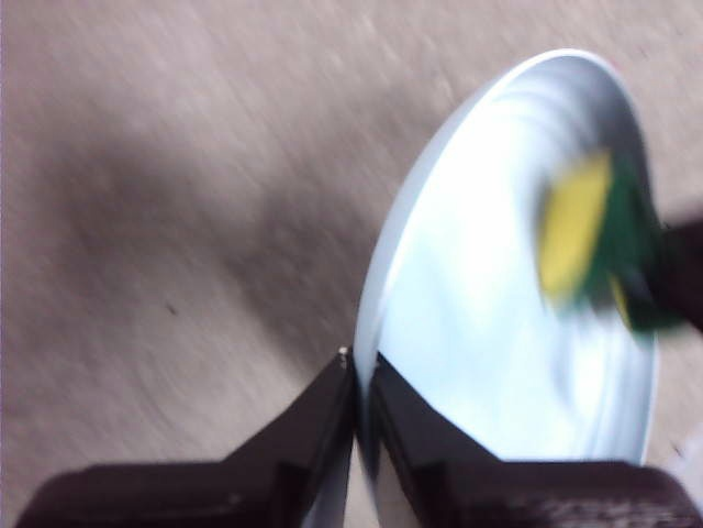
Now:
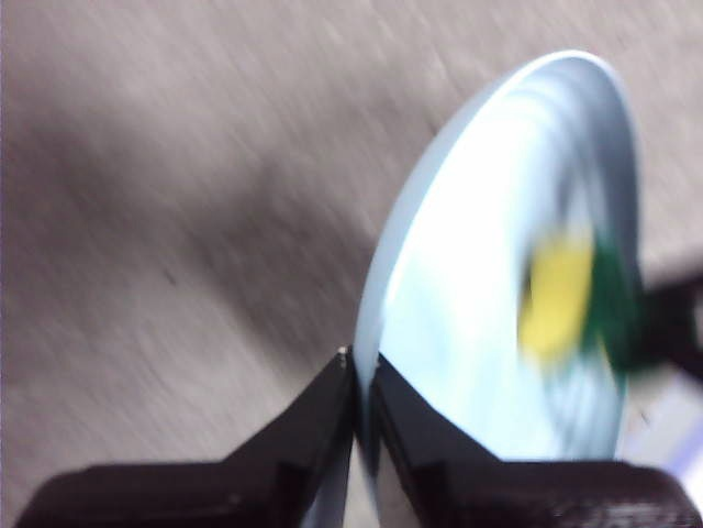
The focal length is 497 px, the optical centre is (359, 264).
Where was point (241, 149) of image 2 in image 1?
[243, 179]
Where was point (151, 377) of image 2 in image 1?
[151, 408]
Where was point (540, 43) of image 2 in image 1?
hidden
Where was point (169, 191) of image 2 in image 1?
[172, 223]
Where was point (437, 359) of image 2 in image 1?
hidden
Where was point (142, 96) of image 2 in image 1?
[147, 132]
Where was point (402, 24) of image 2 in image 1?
[407, 47]
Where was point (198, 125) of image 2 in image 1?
[200, 158]
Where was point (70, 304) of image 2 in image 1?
[75, 336]
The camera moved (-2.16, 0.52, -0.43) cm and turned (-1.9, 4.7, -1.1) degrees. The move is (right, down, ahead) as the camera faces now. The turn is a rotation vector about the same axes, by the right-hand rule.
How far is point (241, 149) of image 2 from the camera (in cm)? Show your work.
Same point in image 1: (243, 179)
Lens distortion: small
Without the rotation = (243, 179) rotated by (1.9, -4.7, 1.1) degrees = (200, 157)
Disparity in x = 200 - 241 = -41 px
Pixels from centre = 200 - 359 = -159 px
Depth = (focal length * move right - pixels from centre * move ahead) / disparity = (497 * (-2.16) - (-159) * (-0.43)) / (-41) = (-1073.52 - 68.37) / (-41) = -1141.89 / (-41) = 27.9 cm
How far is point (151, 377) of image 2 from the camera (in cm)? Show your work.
Same point in image 1: (151, 408)
Lens distortion: small
Without the rotation = (151, 408) rotated by (1.9, -4.7, 1.1) degrees = (101, 391)
Disparity in x = 101 - 151 = -50 px
Pixels from centre = 101 - 359 = -258 px
Depth = (focal length * move right - pixels from centre * move ahead) / disparity = (497 * (-2.16) - (-258) * (-0.43)) / (-50) = (-1073.52 - 110.94) / (-50) = -1184.46 / (-50) = 23.7 cm
